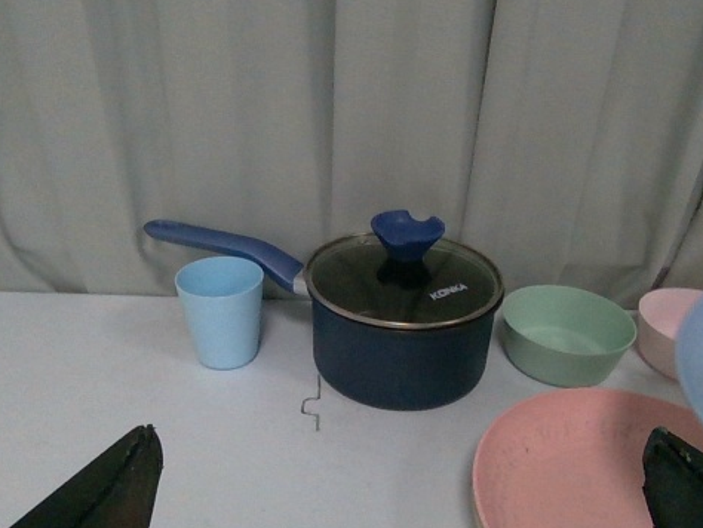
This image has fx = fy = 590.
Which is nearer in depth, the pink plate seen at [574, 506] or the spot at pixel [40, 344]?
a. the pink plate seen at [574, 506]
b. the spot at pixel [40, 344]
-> a
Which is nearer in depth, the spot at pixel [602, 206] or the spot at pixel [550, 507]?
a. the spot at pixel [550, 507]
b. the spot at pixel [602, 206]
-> a
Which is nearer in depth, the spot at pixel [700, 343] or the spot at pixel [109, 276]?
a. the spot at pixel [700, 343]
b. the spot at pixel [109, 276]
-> a
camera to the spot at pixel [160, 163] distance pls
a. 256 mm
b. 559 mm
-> b
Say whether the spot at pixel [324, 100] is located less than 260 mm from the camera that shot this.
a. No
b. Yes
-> a
